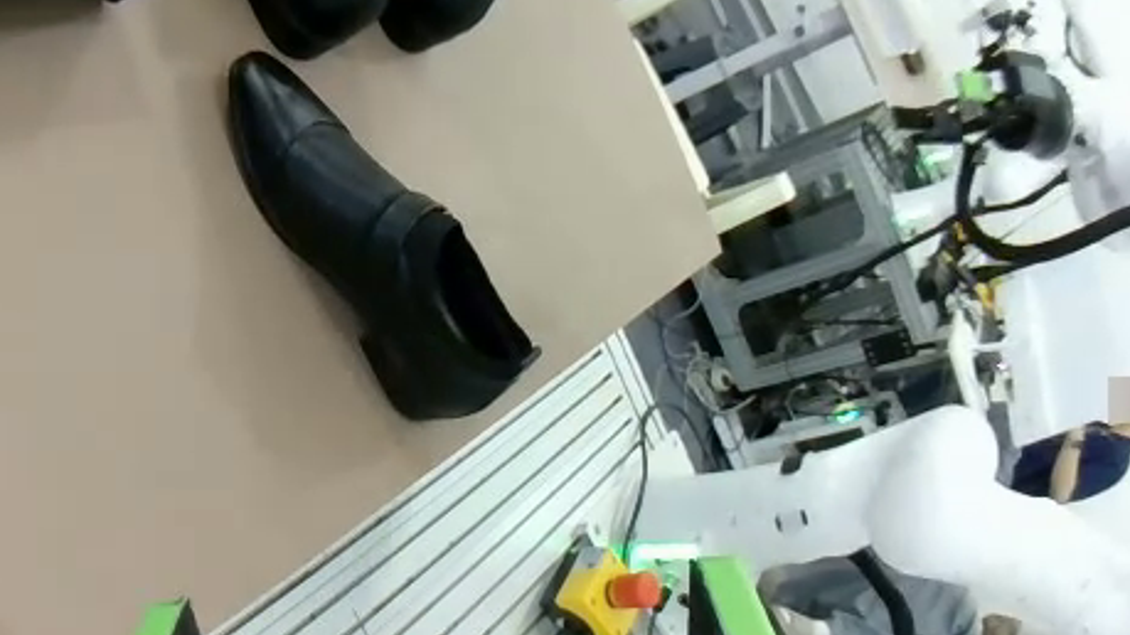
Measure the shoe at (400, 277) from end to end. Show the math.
True size ~ 27.3 cm
Edges: (246, 54), (488, 404)
Apparent size = sqrt((488 - 246)**2 + (404 - 54)**2) = 426 px
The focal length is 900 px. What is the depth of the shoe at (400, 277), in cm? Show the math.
Depth = focal length * true size / apparent size = 900 * 27.3 / 426 = 57.7 cm
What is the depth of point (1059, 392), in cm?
254.6
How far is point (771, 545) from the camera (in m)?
0.85
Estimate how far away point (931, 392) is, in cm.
244.5
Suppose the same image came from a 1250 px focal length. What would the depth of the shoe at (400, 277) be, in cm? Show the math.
Depth = focal length * true size / apparent size = 1250 * 27.3 / 426 = 80.1 cm
